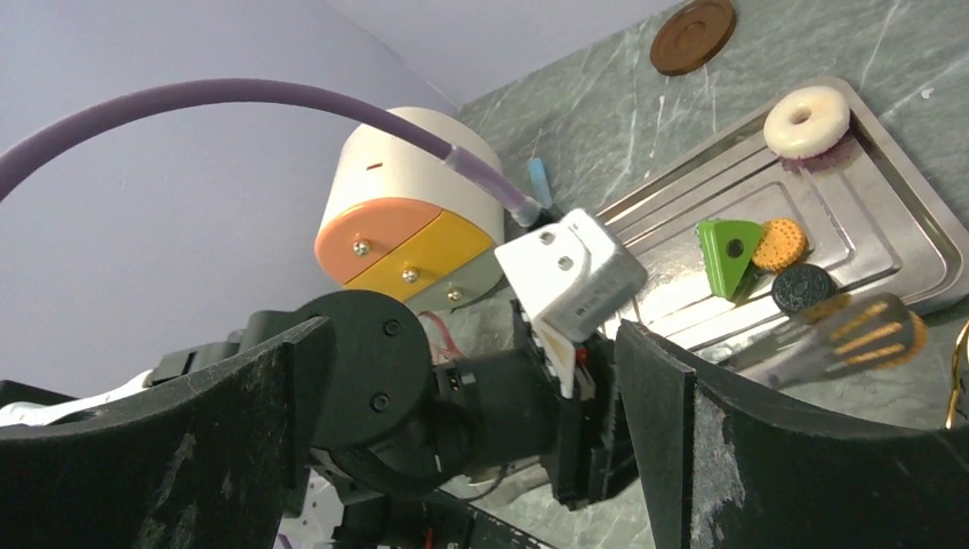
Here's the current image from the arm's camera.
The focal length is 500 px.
Distance from the fingertips to the steel tray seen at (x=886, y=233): 0.404 m.
